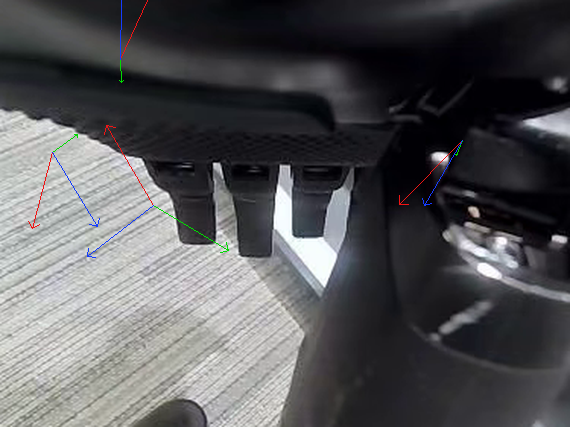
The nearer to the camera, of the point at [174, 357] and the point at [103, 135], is the point at [103, 135].
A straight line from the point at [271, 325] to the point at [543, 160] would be 54.2 cm long.
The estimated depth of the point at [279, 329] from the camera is 58.3 cm.
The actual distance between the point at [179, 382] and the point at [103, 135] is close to 50.4 cm.
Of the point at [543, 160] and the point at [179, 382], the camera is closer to the point at [543, 160].
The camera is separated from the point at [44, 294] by 51.6 cm.
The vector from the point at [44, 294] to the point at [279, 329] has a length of 27.3 cm.
